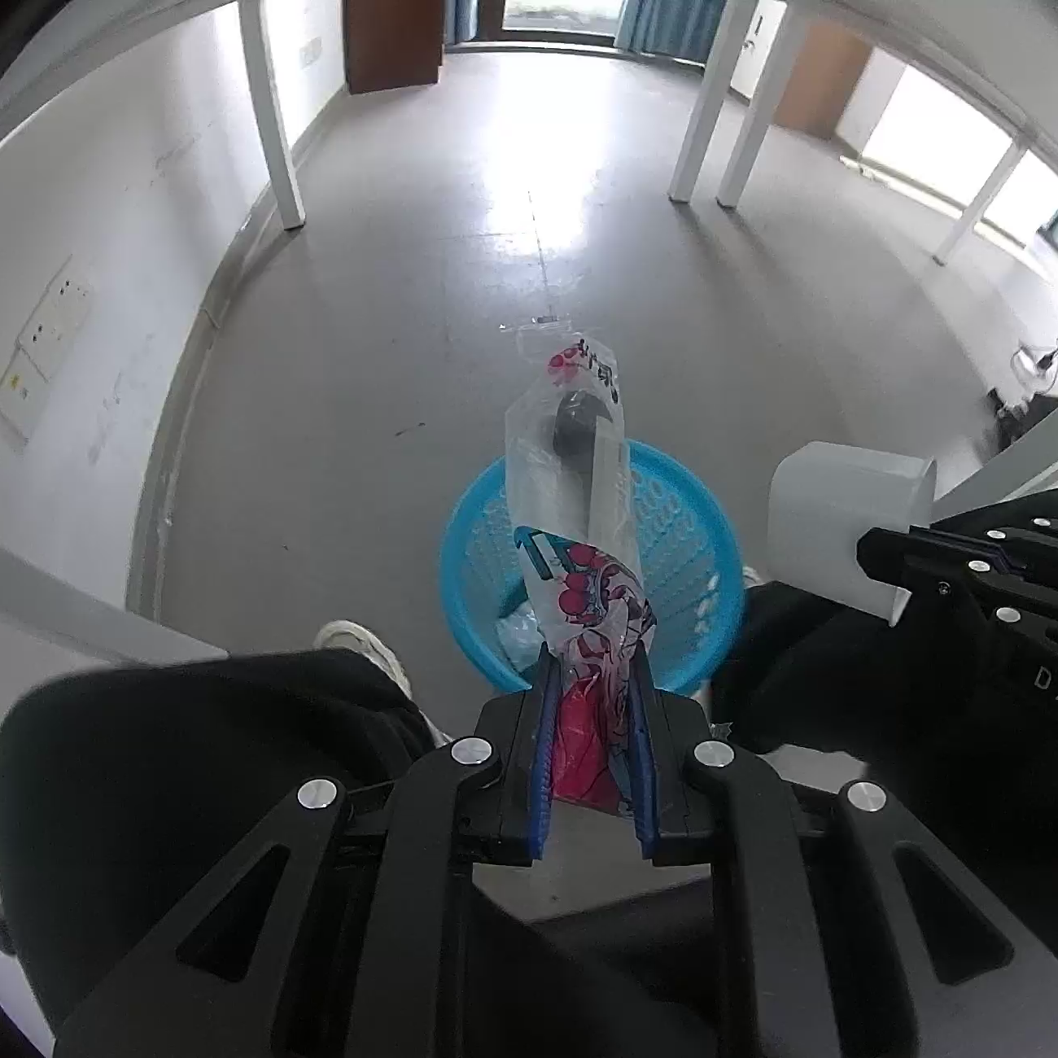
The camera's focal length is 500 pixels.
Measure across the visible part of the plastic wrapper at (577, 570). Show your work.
Actual size ≈ 3.2 cm
Edge pixels: (525, 579), (638, 561)
Size in pixels = √((638 - 525)² + (579 - 561)²) = 114 px
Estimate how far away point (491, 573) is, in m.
0.536
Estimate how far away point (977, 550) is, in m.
0.122
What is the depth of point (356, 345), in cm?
77.8
